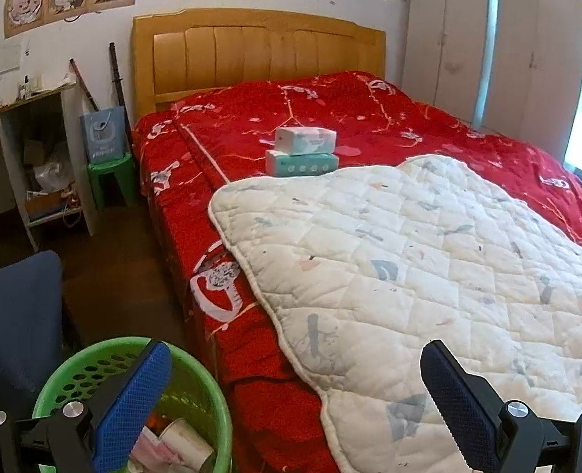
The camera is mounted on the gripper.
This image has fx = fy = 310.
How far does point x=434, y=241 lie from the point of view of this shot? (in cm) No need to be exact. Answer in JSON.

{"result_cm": 48}

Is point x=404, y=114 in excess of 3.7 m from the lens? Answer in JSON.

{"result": false}

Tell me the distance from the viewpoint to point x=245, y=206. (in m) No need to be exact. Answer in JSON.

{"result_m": 0.55}

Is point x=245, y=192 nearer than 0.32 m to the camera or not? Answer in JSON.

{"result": false}

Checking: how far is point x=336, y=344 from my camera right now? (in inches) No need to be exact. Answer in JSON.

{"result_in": 12}

